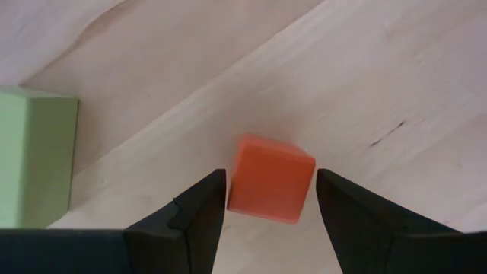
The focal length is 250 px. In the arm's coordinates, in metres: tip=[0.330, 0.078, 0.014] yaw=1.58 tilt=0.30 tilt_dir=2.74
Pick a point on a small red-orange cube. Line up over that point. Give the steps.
Small red-orange cube: pixel (272, 179)
Where the gripper would land: (268, 182)
Gap right in the image ≈ 0.000 m
Gap up in the image ≈ 0.002 m
Image right, in the arm's axes = (cos(yaw), sin(yaw)) = (cos(1.58), sin(1.58)) = (-0.009, 1.000)
Image up, in the arm's axes = (-sin(yaw), cos(yaw)) = (-1.000, -0.009)
Move = gap right × image right + gap up × image up = 0.000 × (-0.009, 1.000) + 0.002 × (-1.000, -0.009) = (-0.002, 0.000) m
Target = tip + move = (0.330, 0.078) + (-0.002, 0.000) = (0.328, 0.078) m
Length of the move = √((-0.002)² + 0.000²) = 0.002 m
Already lined up (within 0.02 m)? 0.002 < 0.02, so yes
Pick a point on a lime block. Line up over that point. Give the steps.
Lime block: pixel (34, 155)
Where the gripper would land: (268, 182)
Gap right in the image ≈ -0.097 m
Gap up in the image ≈ 0.013 m
Image right, in the arm's axes = (cos(yaw), sin(yaw)) = (cos(1.58), sin(1.58)) = (-0.009, 1.000)
Image up, in the arm's axes = (-sin(yaw), cos(yaw)) = (-1.000, -0.009)
Move = gap right × image right + gap up × image up = -0.097 × (-0.009, 1.000) + 0.013 × (-1.000, -0.009) = (-0.012, -0.097) m
Target = tip + move = (0.330, 0.078) + (-0.012, -0.097) = (0.318, -0.019) m
Length of the move = √((-0.012)² + (-0.097)²) = 0.098 m
Already lined up (within 0.02 m)? 0.098 ≥ 0.02, so no
